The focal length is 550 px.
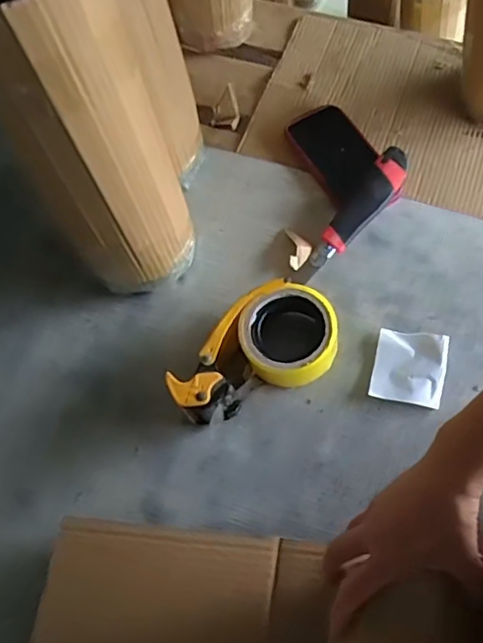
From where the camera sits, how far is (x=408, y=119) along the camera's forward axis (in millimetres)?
669

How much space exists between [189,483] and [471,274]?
0.366 meters

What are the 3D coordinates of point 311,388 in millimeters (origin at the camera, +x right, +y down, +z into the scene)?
(72, 69, 556)

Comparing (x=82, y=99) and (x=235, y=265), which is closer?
(x=82, y=99)

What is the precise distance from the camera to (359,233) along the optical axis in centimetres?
61.3

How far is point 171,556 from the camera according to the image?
0.505 meters

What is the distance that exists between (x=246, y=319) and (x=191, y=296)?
0.097 m

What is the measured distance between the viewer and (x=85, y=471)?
0.560 meters

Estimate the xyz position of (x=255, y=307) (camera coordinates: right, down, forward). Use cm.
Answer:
(1.6, -1.3, 54.9)

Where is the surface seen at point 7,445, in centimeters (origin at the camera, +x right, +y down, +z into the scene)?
(-22.5, 12.3, 57.9)

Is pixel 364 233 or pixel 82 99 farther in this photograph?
pixel 364 233

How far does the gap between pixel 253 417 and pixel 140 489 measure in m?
0.127

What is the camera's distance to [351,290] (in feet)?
1.943

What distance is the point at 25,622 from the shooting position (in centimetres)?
50.7

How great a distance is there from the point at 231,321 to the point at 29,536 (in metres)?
0.272

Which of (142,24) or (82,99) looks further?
(142,24)

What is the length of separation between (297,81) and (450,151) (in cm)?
21.8

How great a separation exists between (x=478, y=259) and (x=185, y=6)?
46.7 cm

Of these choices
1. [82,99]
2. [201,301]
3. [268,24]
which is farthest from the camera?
[268,24]

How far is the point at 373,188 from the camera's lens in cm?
60.3

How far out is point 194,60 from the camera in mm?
743

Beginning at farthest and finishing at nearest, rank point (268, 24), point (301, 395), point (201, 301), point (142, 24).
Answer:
point (268, 24) → point (201, 301) → point (301, 395) → point (142, 24)

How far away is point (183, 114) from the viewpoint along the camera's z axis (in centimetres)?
62.8
